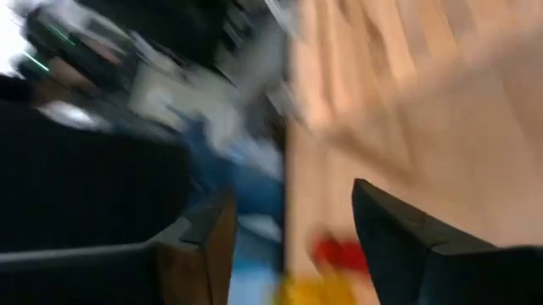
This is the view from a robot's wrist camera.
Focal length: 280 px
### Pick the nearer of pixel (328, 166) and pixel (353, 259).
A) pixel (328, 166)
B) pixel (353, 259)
B

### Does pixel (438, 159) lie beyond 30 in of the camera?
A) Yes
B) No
B

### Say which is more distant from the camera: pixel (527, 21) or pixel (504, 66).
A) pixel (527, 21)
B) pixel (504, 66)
B

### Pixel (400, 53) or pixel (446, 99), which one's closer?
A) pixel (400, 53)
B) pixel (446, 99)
A

